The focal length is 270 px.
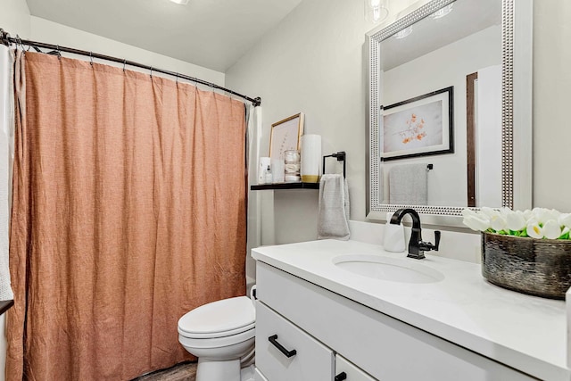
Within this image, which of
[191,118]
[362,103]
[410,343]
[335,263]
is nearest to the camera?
[410,343]

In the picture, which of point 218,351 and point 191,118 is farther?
point 191,118

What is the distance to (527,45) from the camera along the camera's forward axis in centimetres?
83

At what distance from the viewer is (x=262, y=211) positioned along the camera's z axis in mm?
2152

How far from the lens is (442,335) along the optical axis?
1.64 feet

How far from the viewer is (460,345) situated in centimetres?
48

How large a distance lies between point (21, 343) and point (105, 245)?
0.55 meters

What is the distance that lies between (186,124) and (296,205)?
0.94 metres

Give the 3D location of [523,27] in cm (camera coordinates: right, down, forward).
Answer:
(74, -51, 83)

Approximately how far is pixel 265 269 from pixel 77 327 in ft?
4.05

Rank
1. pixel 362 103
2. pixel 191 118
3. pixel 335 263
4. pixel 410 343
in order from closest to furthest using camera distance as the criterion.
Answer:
1. pixel 410 343
2. pixel 335 263
3. pixel 362 103
4. pixel 191 118

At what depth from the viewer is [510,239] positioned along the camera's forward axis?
65 centimetres

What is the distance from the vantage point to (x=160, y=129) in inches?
69.5

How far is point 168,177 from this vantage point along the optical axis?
5.83 feet

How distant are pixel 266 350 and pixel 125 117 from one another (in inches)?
60.2

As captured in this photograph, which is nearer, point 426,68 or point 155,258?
point 426,68

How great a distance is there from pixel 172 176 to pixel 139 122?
15.1 inches

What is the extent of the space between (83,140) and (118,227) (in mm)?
533

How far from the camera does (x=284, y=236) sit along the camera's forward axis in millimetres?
1889

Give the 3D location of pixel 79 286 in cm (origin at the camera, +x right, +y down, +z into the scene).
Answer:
(-114, 54, 150)

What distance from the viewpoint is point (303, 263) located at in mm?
924

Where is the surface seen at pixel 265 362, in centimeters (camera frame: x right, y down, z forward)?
(-8, 66, 104)

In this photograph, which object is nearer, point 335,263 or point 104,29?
point 335,263
